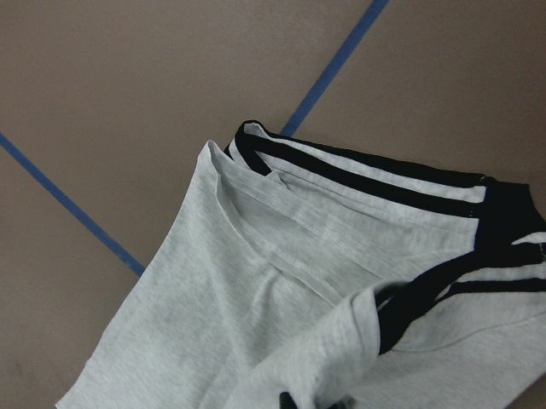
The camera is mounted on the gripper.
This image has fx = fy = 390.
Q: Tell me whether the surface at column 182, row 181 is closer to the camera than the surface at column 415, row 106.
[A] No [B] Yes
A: A
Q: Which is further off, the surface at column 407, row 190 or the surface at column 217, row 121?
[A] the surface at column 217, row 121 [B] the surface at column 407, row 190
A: A
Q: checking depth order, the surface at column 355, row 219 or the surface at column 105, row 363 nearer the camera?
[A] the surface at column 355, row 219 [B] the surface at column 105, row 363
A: A
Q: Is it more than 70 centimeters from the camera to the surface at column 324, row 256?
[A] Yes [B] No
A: B
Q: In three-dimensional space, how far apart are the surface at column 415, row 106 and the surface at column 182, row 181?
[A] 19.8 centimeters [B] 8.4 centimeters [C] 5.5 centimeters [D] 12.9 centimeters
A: A
